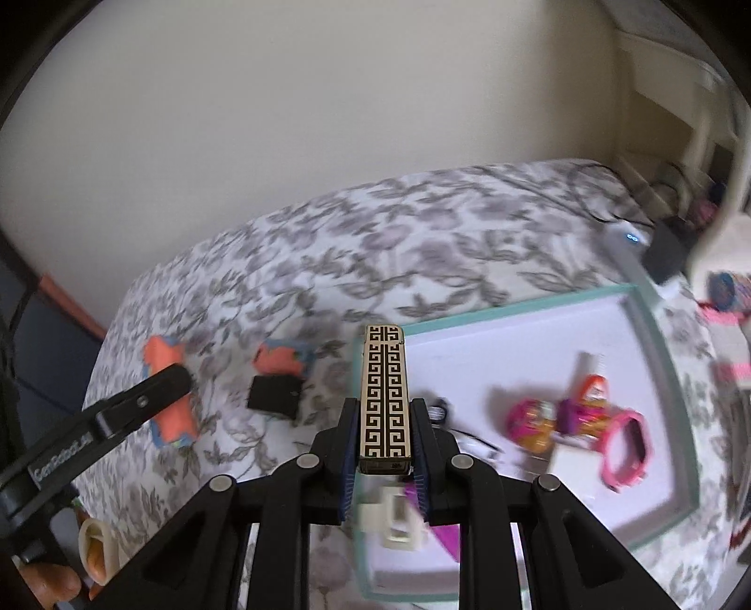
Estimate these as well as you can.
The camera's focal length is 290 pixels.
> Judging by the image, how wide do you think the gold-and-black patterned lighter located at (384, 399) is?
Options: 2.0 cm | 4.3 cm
2.0 cm
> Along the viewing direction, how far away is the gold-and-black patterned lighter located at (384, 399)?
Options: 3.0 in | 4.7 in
4.7 in
